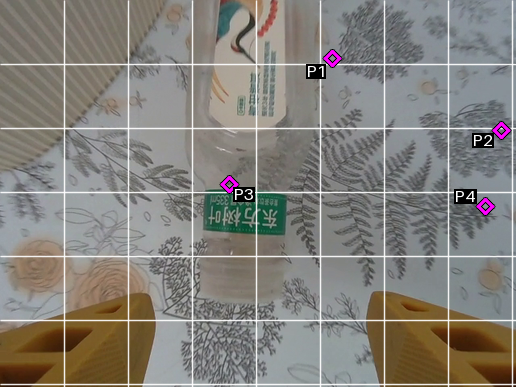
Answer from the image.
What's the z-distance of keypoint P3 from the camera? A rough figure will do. Approx. 14 centimeters
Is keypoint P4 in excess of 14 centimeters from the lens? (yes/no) Yes
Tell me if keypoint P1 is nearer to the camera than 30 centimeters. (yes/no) Yes
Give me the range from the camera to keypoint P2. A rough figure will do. Approx. 20 centimeters
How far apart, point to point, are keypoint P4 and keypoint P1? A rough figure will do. Approx. 13 centimeters
